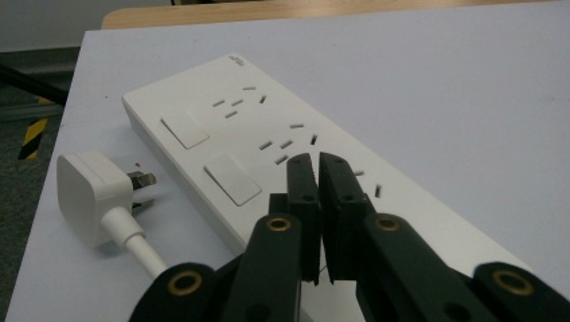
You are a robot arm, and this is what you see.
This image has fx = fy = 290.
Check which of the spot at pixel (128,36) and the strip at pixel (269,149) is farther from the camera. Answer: spot at pixel (128,36)
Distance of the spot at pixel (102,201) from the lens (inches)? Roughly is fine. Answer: 5
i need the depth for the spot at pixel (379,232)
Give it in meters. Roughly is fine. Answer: 0.07
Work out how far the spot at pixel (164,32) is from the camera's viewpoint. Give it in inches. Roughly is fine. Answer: 11
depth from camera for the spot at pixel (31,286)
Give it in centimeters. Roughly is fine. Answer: 13
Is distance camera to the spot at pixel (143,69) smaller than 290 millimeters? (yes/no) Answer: yes
